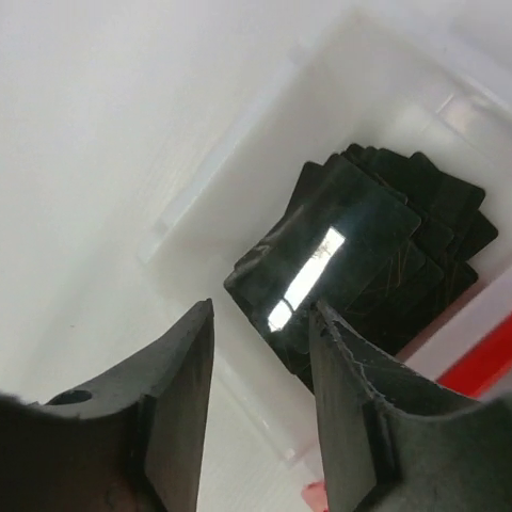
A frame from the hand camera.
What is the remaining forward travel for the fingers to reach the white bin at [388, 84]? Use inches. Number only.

4.6

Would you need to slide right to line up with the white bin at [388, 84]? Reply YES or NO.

YES

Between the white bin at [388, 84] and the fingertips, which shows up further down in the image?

the fingertips

